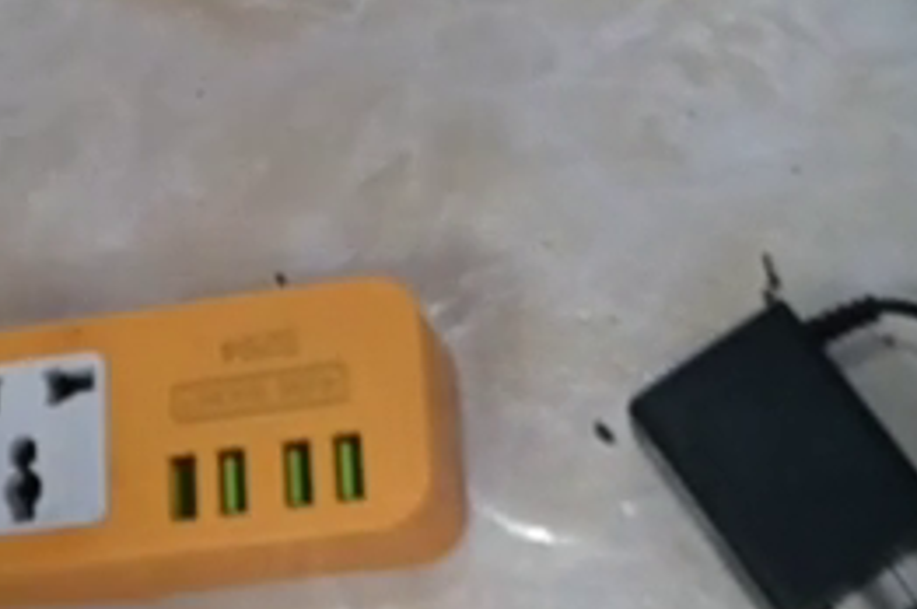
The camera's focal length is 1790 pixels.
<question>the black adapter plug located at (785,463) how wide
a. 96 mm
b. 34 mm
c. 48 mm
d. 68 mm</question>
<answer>b.</answer>
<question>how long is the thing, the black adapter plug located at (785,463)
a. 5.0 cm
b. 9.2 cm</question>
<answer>a.</answer>
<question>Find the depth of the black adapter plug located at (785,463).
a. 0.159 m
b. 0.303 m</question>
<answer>b.</answer>
